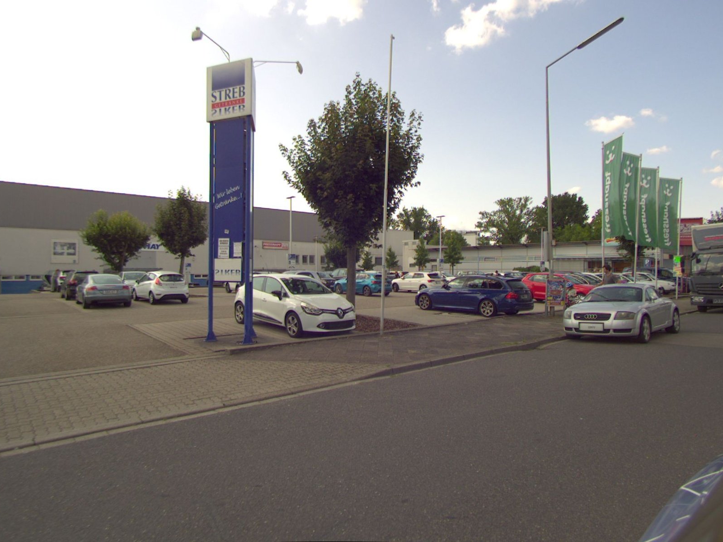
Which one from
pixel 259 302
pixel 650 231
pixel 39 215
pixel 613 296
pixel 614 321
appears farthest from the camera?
pixel 39 215

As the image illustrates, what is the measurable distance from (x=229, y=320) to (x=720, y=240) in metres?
19.4

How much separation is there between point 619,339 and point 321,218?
28.2 ft

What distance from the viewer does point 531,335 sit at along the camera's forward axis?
11540 millimetres

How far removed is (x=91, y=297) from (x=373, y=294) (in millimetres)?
16491

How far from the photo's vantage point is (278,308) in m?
11.3

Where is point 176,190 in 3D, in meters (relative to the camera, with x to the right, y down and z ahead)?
(-10.78, -4.52, 25.49)

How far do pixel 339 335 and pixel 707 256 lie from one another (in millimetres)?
18115

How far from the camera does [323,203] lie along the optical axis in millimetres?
13765

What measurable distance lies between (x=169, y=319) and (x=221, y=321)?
1819mm

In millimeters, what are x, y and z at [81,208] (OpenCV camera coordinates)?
(-35516, -7641, 54741)

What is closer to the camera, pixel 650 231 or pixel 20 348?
pixel 20 348

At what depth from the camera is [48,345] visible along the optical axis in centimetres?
875

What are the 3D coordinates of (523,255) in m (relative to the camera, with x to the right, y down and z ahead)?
(21.57, -2.00, 61.46)

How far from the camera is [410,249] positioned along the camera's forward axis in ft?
250

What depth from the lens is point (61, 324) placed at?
474 inches

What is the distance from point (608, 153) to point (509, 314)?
893cm

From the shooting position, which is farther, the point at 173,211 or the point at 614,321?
the point at 173,211

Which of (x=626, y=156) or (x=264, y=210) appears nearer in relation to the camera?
(x=626, y=156)

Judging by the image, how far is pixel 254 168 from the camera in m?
10.7

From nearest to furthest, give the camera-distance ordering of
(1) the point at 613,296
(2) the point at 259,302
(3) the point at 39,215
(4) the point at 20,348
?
(4) the point at 20,348, (2) the point at 259,302, (1) the point at 613,296, (3) the point at 39,215

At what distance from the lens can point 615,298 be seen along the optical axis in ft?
37.4

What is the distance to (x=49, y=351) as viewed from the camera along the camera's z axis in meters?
8.20
